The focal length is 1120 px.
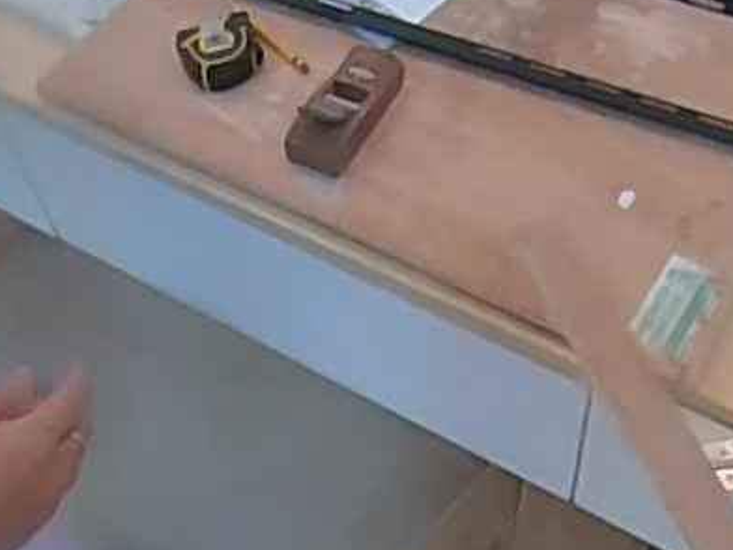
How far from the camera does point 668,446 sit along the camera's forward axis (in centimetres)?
57.6

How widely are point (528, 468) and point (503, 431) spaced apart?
0.120 ft

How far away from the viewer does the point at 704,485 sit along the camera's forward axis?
56.4 cm

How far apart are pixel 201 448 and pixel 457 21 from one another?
2.652 feet

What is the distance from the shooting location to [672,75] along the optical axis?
33.01 inches

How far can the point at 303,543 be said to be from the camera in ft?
4.932

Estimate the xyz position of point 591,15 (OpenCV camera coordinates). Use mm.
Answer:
(180, -207, 879)

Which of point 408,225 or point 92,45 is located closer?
point 408,225

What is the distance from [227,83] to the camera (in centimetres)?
85.6

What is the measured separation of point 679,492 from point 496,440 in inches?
15.22

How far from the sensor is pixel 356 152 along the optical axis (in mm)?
830

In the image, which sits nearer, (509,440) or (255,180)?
(255,180)

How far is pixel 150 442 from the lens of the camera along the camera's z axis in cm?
150.5

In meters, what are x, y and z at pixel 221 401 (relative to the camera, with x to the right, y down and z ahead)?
(-0.190, 0.167, 1.505)

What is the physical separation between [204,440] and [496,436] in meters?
0.656

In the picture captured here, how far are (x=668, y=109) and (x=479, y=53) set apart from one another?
152 millimetres

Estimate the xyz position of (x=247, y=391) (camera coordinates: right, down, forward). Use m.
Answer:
(-0.156, 0.155, 1.509)

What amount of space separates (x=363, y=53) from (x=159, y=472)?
32.52 inches

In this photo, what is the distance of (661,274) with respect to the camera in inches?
29.30

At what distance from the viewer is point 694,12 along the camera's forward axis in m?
0.871
